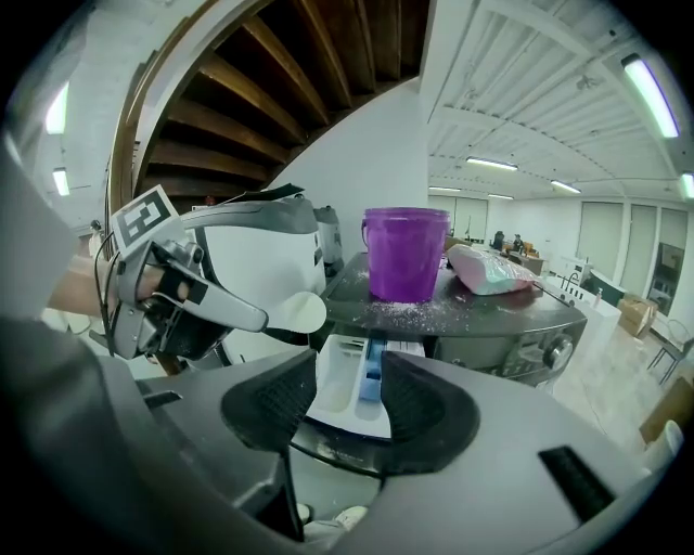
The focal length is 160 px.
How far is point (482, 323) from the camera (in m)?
0.209
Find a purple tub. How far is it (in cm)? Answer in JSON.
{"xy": [408, 255], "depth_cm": 25.8}
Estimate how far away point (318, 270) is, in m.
0.644
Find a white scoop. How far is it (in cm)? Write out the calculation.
Pixel: (292, 313)
Edges: (296, 294), (296, 332)
Apparent size = 332 − 294 = 38 px
Physical size ≈ 4.2 cm
Depth = focal length × physical size ÷ apparent size = 160 × 4.2 ÷ 38 = 17.7 cm
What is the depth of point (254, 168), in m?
1.299
